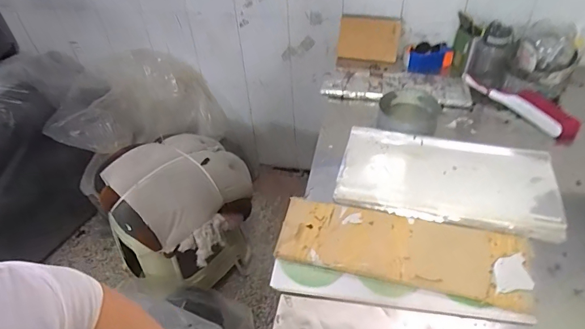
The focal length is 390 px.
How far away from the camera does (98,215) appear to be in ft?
5.84

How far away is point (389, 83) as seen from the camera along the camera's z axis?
1.31 meters

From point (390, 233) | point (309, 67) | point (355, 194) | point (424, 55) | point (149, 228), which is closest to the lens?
point (390, 233)

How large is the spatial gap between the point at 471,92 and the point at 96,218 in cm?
162.4

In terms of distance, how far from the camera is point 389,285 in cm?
78.5

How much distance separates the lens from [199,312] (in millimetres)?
1206

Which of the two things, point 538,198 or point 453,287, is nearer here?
point 453,287

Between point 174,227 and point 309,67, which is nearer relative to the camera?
point 174,227

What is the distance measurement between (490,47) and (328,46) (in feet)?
1.85

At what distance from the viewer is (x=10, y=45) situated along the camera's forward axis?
66.77 inches

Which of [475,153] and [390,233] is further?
[475,153]

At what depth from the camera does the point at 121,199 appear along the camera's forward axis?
120.3cm

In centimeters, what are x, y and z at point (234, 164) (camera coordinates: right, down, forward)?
(-19.3, 0.1, 131.8)

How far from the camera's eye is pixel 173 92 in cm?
162.9

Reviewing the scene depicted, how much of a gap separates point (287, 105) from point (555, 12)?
104.1 centimetres

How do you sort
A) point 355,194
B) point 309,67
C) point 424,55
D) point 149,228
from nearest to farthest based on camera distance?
1. point 355,194
2. point 149,228
3. point 424,55
4. point 309,67

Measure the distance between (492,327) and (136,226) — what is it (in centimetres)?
95.5

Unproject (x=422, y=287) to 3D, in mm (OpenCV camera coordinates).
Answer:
(256, 243, 775)

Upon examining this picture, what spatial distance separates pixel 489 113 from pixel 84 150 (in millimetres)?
1554

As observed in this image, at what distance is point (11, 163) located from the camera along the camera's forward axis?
5.013ft

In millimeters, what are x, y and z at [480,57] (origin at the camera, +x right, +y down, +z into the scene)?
(608, -346, 1275)

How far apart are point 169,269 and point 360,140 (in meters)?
0.75

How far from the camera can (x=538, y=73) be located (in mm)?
1209
